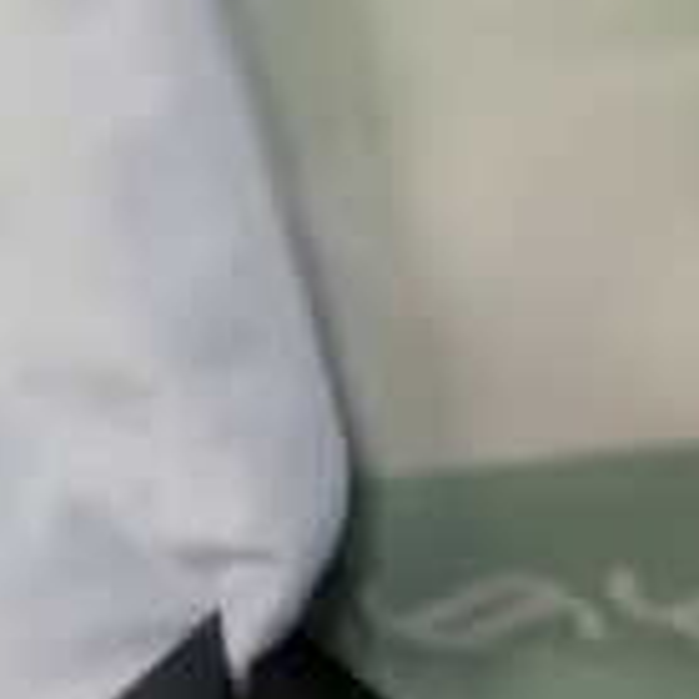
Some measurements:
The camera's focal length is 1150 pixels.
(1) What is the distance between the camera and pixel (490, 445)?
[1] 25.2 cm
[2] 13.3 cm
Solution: 2
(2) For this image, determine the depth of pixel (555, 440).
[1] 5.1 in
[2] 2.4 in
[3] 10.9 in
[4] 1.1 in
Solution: 1
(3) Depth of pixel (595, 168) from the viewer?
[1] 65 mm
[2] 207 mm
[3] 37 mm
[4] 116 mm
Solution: 4
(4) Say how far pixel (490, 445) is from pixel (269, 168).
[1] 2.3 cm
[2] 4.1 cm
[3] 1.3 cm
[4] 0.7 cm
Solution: 2
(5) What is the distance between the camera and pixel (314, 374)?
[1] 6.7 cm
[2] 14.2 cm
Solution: 2
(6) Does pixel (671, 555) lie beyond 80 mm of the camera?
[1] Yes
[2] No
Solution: 1
